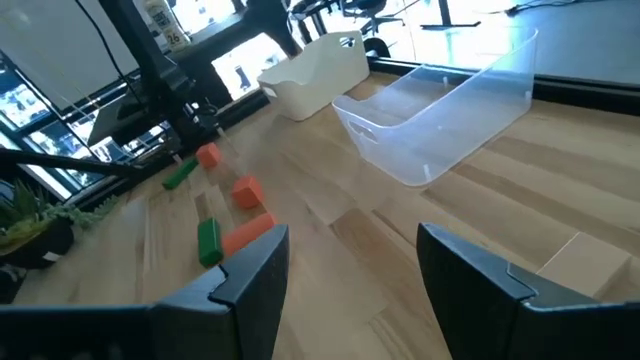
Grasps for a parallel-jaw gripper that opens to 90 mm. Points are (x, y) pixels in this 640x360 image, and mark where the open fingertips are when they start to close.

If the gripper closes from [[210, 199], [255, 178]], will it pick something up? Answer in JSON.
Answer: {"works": false, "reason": "misses"}

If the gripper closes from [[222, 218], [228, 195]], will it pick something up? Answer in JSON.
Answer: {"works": false, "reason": "misses"}

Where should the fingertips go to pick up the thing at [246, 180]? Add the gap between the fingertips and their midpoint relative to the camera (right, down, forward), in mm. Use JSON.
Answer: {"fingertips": [[226, 207], [275, 185]], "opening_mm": 77, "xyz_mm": [-104, 22, 452]}

